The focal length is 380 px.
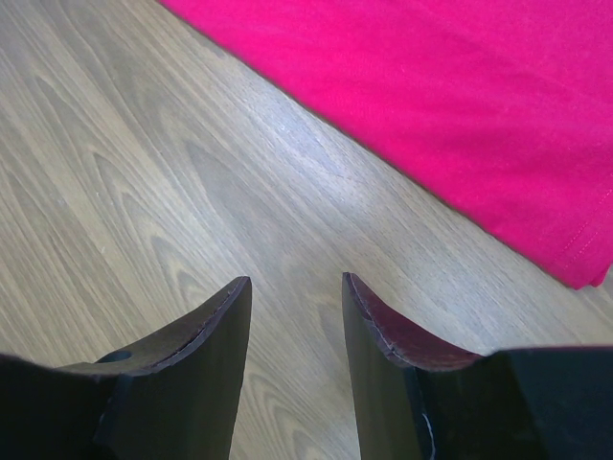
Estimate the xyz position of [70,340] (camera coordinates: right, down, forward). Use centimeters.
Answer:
(-18.8, 8.5, 29.5)

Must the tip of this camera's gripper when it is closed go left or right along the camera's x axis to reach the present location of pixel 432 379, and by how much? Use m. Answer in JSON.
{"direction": "right", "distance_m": 0.019}

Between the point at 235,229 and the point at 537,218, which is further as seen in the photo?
the point at 235,229

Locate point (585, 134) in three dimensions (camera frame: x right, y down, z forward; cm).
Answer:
(16.2, -5.7, 21.9)

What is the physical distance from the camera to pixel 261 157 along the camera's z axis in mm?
275

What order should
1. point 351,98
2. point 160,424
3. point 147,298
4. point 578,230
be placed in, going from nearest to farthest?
point 160,424, point 578,230, point 351,98, point 147,298

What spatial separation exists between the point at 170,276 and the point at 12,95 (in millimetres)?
227

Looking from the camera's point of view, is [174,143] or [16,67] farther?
[16,67]

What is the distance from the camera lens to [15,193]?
321mm

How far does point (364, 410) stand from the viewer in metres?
0.086

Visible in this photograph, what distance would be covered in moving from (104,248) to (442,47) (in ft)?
0.942

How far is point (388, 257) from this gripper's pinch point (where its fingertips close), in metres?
0.115

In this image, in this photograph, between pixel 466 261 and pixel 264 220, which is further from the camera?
pixel 264 220

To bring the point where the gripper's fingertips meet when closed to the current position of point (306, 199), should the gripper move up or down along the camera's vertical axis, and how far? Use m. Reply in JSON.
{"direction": "up", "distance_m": 0.042}

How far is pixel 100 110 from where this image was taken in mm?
310

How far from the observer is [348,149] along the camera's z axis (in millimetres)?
262

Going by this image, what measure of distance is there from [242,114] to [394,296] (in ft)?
0.559

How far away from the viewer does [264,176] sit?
27.3 cm

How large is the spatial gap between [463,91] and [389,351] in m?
0.217

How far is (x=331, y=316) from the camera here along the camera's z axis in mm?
253

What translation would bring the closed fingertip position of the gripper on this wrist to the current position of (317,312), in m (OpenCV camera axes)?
(0.011, 0.035, 0.106)

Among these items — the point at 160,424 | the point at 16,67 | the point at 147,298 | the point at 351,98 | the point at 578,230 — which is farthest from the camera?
the point at 16,67

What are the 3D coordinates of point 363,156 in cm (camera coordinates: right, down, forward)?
(3.8, -5.2, 25.9)

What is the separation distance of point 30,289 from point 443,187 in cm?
33.1

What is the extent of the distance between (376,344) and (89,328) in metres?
0.286

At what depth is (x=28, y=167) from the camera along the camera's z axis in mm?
321

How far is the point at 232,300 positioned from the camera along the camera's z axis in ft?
0.370
